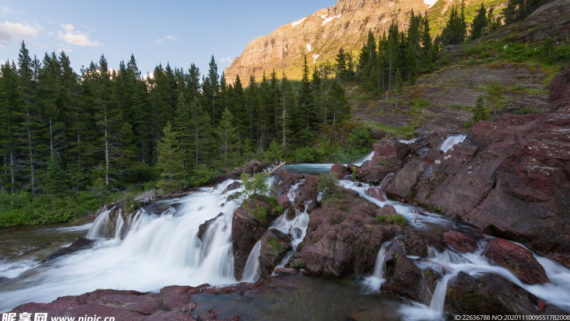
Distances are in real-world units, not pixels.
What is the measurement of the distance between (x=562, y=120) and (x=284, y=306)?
50.5ft

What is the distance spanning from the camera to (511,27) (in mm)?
53122

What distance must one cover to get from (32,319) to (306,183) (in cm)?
1279

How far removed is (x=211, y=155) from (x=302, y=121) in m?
17.7

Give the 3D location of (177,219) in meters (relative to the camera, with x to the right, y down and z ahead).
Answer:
(-7.43, 4.08, 14.89)

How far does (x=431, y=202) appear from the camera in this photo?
40.7ft

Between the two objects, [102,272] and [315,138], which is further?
[315,138]

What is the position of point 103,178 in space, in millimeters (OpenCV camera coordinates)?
(-21867, 2132, 26110)

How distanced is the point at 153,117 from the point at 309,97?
88.4 feet

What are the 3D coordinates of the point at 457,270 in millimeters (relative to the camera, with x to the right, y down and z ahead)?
(5859, 3741, 7054)

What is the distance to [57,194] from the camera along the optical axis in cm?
2278

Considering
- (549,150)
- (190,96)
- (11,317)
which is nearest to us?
(11,317)

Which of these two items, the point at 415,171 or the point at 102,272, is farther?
the point at 415,171

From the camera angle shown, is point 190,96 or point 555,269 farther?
point 190,96

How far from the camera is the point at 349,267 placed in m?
8.97

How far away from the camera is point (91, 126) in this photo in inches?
1078

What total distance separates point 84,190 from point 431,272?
32.9 metres

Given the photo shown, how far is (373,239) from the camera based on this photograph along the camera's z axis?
29.5ft

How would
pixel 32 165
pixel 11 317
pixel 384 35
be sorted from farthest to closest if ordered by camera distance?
pixel 384 35
pixel 32 165
pixel 11 317

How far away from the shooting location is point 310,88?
43890mm

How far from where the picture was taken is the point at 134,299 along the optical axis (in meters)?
7.37

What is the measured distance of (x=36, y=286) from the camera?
10162 millimetres

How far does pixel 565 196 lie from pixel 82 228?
3062 cm
